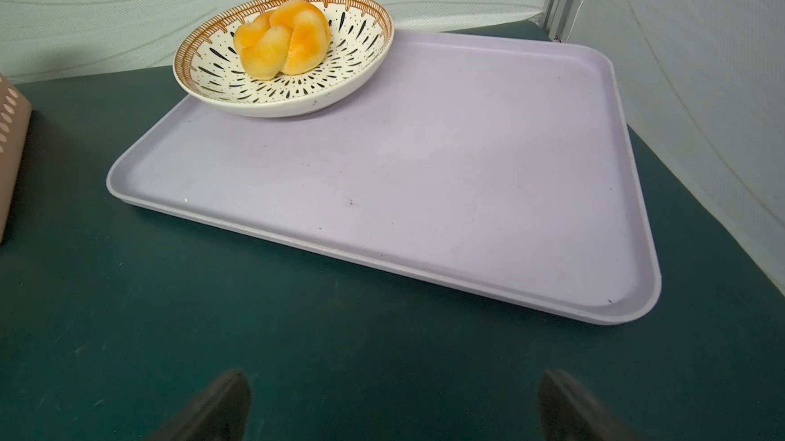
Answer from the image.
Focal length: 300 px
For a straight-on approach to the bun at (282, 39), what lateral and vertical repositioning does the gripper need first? Adjust 104mm left and 102mm up.
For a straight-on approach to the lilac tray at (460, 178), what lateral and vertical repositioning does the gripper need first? Adjust 55mm right and 7mm up.
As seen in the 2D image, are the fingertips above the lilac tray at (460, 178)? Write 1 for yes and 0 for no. 0.
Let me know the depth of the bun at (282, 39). About 292mm from the camera.
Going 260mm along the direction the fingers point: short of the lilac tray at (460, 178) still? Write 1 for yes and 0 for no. 0
